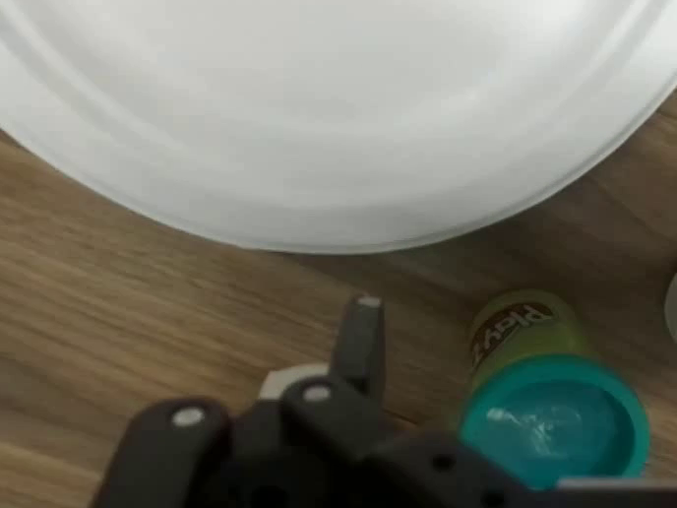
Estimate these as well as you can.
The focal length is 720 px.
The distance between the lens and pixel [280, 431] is 11.5 centimeters.
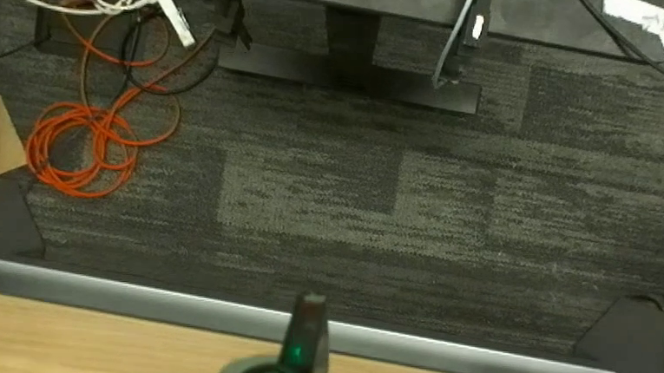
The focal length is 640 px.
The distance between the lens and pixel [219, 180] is 157.1 centimeters.
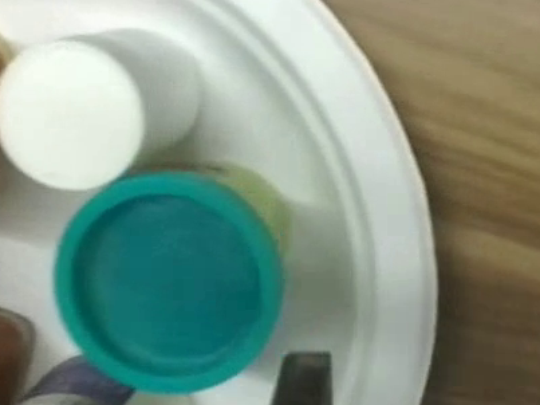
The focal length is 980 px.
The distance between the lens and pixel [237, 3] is 24.3 centimeters.
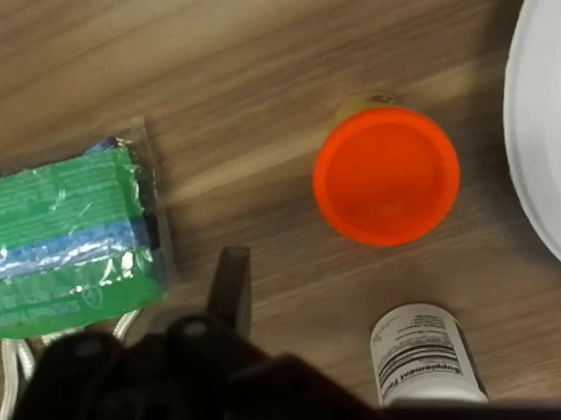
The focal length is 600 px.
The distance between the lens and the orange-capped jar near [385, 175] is 18.8 centimeters.
